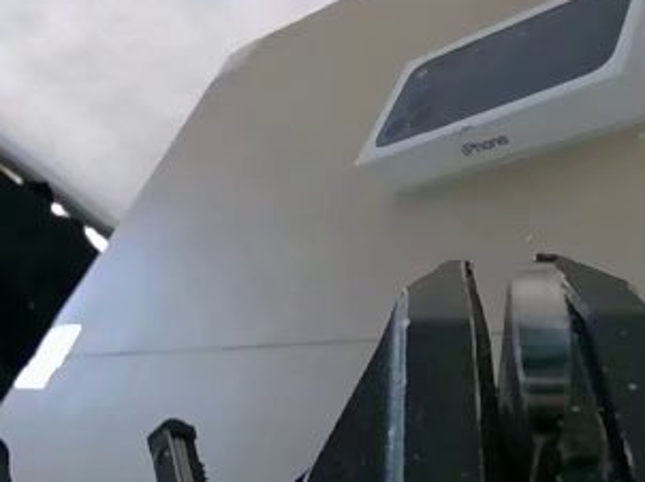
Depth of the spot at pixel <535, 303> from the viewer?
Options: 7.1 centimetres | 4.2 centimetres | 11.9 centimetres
7.1 centimetres
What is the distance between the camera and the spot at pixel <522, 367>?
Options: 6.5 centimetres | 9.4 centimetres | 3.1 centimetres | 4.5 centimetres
6.5 centimetres
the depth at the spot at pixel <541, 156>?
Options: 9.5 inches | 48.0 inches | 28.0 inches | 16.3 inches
16.3 inches
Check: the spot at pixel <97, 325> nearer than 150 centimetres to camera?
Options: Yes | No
Yes
